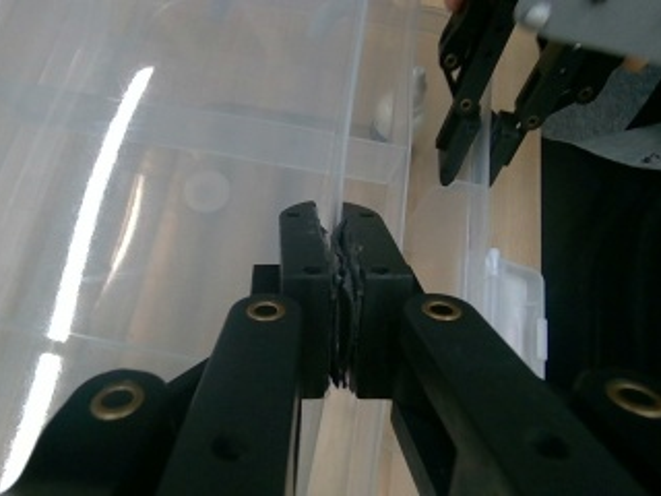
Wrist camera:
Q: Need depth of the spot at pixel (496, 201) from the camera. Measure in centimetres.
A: 32.6 cm
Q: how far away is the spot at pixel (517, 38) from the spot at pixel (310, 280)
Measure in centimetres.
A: 37.3 cm
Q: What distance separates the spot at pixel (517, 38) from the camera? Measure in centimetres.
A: 37.5 cm
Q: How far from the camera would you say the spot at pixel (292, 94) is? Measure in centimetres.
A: 24.0 cm
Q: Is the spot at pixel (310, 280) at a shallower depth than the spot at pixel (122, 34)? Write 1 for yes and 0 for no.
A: 1
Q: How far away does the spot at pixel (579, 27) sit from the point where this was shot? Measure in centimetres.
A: 12.7 cm
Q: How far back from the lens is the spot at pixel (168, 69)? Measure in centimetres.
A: 23.0 cm
